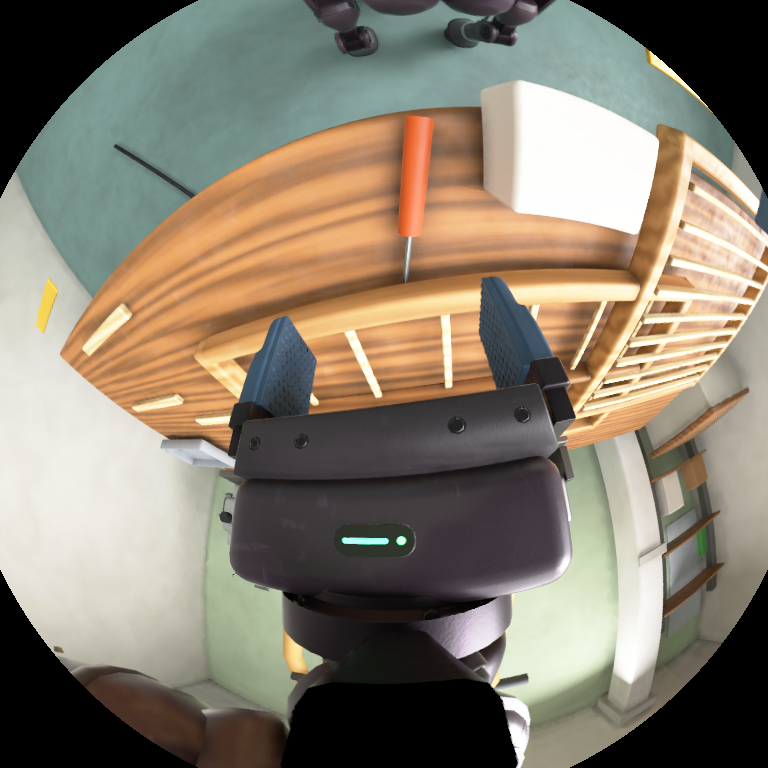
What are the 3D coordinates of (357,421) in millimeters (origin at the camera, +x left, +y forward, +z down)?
(7, 70, 10)

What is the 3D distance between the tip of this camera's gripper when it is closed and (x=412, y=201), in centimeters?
18.8

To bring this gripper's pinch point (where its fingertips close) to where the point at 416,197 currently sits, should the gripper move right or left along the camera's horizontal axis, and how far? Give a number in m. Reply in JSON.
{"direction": "right", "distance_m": 0.032}

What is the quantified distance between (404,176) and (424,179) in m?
0.02

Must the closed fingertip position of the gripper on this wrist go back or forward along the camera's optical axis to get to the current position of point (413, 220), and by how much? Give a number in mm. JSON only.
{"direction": "forward", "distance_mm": 114}

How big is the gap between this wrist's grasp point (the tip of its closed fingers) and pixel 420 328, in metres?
0.30

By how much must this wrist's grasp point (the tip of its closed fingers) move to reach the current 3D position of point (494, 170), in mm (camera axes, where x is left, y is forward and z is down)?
(-107, 47, -178)

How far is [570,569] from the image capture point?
3.618 feet

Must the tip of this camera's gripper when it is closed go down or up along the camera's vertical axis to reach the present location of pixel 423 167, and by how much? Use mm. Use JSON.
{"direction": "up", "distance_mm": 185}

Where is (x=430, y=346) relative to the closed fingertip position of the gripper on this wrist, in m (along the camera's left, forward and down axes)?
(-0.081, 0.324, -0.036)

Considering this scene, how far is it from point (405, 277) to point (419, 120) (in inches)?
7.82

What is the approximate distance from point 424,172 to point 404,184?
0.03 meters

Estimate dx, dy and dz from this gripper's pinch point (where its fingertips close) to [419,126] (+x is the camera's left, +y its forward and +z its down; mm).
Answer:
(-31, 25, -209)

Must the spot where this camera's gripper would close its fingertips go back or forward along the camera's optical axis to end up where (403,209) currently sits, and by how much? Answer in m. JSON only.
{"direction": "forward", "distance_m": 0.106}

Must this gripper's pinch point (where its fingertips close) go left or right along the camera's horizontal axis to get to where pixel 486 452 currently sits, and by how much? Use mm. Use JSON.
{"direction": "right", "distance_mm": 23}

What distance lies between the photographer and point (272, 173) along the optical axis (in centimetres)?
20.1

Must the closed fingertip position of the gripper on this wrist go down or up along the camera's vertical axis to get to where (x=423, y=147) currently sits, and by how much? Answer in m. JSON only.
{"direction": "up", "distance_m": 0.196}

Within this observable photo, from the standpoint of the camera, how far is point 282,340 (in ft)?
0.37

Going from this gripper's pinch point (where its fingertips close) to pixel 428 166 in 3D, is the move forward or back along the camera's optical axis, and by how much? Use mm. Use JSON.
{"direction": "forward", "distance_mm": 67}

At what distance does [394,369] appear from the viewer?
50.6cm
